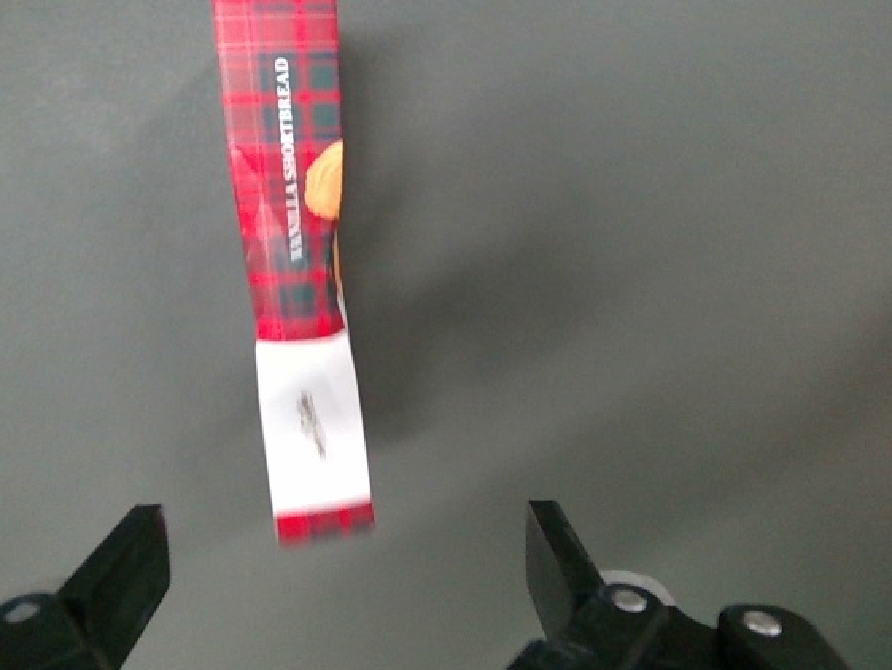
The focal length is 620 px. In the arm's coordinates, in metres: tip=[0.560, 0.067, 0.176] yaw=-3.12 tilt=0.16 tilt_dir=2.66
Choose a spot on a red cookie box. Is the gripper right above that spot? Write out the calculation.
Red cookie box: pixel (296, 257)
Where the gripper would land: (325, 393)
Error right in the image ≈ -0.009 m
Error up in the image ≈ 0.054 m
Image right, in the arm's axes = (cos(yaw), sin(yaw)) = (cos(-3.12), sin(-3.12)) = (-1.000, -0.022)
Image up, in the arm's axes = (-sin(yaw), cos(yaw)) = (0.022, -1.000)
Move = error right × image right + error up × image up = -0.009 × (-1.000, -0.022) + 0.054 × (0.022, -1.000) = (0.010, -0.054) m
New position = tip + move = (0.560, 0.067) + (0.010, -0.054) = (0.570, 0.013) m
Length of the move = √(0.010² + (-0.054)²) = 0.055 m
Lined up (within 0.02 m)? 0.055 ≥ 0.02, so no
